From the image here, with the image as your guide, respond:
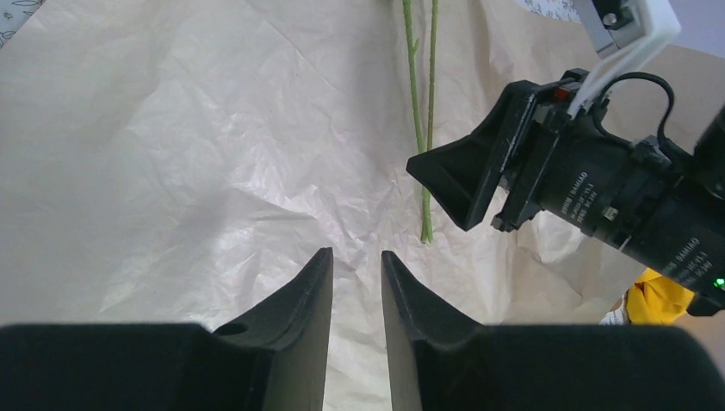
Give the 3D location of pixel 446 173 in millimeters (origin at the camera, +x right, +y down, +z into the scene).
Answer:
(61, -23, 268)

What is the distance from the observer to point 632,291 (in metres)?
0.647

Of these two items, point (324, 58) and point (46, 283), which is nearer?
point (46, 283)

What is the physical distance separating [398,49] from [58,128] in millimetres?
266

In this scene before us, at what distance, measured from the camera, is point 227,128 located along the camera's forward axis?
0.254 meters

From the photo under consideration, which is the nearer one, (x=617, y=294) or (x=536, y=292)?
(x=617, y=294)

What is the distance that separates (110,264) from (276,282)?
0.101m

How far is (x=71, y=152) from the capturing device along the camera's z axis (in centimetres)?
20.4

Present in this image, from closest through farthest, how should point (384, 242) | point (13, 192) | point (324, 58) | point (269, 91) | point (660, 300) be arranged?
1. point (13, 192)
2. point (269, 91)
3. point (324, 58)
4. point (384, 242)
5. point (660, 300)

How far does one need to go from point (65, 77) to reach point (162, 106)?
0.159ft

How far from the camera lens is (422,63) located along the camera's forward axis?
36.2 centimetres

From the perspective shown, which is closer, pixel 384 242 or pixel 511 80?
pixel 384 242

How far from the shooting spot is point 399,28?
346 millimetres

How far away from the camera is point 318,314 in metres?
0.094

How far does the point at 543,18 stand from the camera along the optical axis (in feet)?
1.398

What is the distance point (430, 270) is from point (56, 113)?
310mm

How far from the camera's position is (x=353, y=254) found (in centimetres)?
30.5

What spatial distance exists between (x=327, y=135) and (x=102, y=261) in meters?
0.175

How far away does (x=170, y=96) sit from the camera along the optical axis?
234mm

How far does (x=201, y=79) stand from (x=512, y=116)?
197mm

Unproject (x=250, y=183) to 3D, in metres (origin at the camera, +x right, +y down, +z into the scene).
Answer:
(-0.079, -0.015, 0.261)

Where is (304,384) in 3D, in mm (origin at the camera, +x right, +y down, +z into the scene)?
(-12, 37, 75)

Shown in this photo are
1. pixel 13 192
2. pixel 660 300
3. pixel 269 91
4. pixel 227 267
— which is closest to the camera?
pixel 13 192
